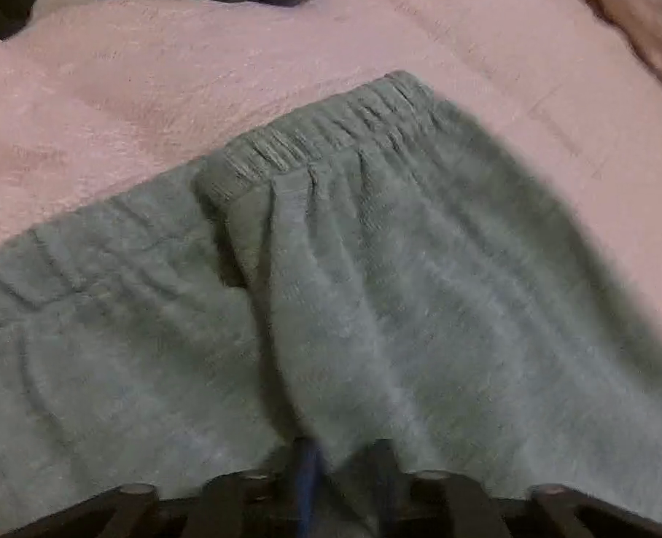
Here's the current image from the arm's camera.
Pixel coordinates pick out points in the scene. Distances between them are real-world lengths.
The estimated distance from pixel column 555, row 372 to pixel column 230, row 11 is 23.1cm.
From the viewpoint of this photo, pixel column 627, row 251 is 28.0cm away.
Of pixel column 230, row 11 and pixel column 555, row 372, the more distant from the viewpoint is pixel column 230, row 11.
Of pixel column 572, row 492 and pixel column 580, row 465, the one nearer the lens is pixel column 572, row 492.
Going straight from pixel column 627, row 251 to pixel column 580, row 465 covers 15.9cm.
